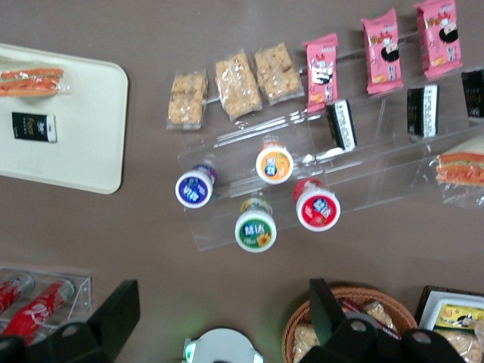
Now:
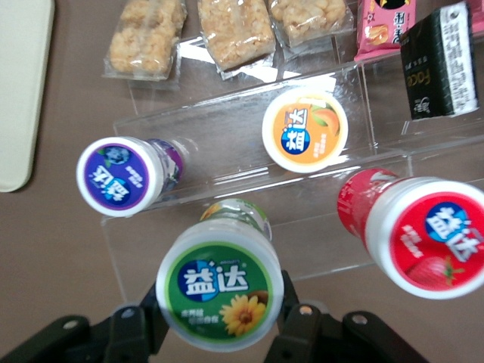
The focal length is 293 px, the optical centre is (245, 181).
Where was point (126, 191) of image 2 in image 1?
[198, 197]
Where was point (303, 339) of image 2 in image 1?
on the gripper
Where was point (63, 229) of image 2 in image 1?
[143, 213]
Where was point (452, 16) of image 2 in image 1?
[340, 107]
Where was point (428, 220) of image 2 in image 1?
[313, 204]
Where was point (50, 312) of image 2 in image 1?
[138, 262]
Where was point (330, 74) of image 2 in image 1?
[296, 113]
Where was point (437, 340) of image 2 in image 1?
[369, 263]
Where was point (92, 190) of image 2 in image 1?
[182, 197]
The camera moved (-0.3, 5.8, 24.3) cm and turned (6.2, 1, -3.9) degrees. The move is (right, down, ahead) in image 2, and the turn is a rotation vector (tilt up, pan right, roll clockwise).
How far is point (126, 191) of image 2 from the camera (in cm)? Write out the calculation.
In image 1: (198, 197)
Lens distortion: small
Without the rotation = (198, 197) rotated by (-6.2, -1, 3.9) degrees = (190, 226)
Shift in x = 190 - 126 = 64 px
Pixels from centre = 190 - 245 = -55 px
Depth = (focal length * move right - pixels from centre * move ahead) / shift = (293 * (-0.3) - (-55) * 24.3) / 64 = (-87.9 - (-1336.5)) / 64 = 1248.6 / 64 = 19.5 cm
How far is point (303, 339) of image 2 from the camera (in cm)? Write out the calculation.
In image 1: it moves with the camera, so can't triangulate
Depth: about 8.4 cm
